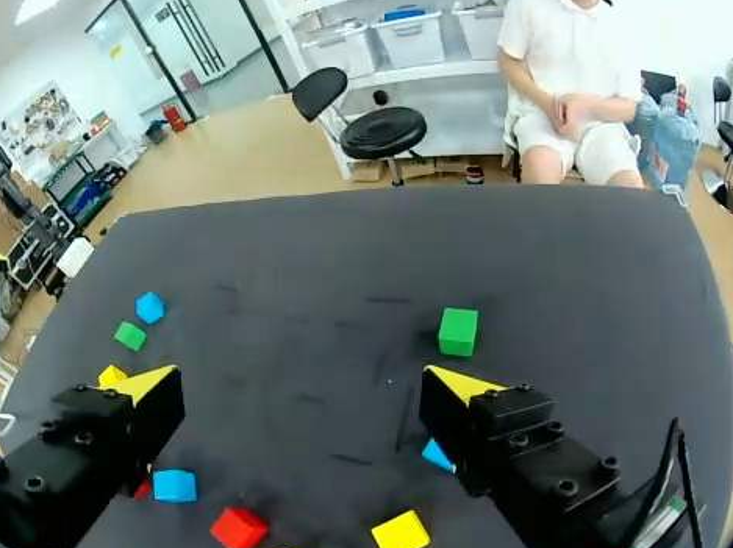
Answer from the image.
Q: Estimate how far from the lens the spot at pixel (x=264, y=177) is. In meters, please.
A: 2.118 m
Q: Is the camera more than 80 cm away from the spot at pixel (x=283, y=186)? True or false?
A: True
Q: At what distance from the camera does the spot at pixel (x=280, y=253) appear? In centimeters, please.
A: 42.5 cm
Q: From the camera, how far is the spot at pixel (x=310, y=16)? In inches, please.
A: 50.1 in
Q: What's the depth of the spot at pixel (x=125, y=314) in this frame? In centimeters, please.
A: 43.2 cm
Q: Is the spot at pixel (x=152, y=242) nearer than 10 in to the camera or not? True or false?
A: False
